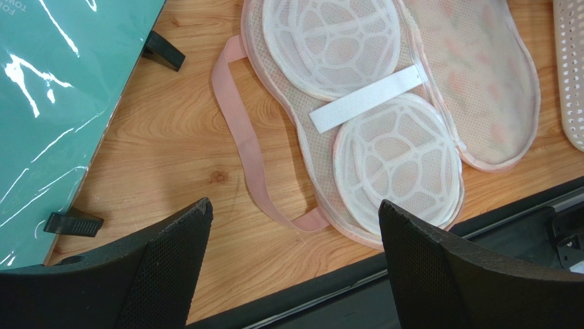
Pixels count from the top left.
am i left of the ribbed pink strap
(yes/no) Yes
am i left of the bag @ (400, 80)
(yes/no) Yes
Would moving the gripper 360 millimetres in its pointing direction leave it still before the bag @ (400, 80)? (yes/no) No
How far past the fingertips, in the pointing direction, is the ribbed pink strap? Roughly 64 millimetres
